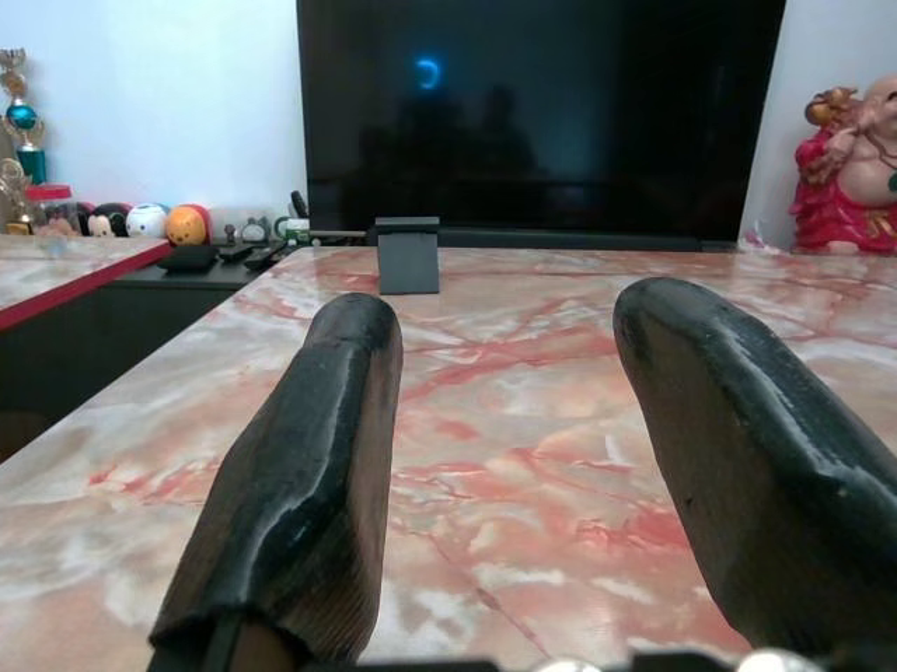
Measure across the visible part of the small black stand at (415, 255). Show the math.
Physical size ≈ 6.6 cm
Opposite edges: (378, 256), (438, 255)
Size in the image = √((438 - 378)² + (256 - 255)²) = 60 px
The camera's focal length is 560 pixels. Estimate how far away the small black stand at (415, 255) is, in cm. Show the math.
Depth = focal length × physical size / size in the image = 560 × 6.6 / 60 = 61.6 cm
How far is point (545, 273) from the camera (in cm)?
70.3
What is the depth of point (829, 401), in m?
0.06
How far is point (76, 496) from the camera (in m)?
0.29
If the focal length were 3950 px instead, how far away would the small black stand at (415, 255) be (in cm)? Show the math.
Depth = focal length × physical size / size in the image = 3950 × 6.6 / 60 = 434.5 cm
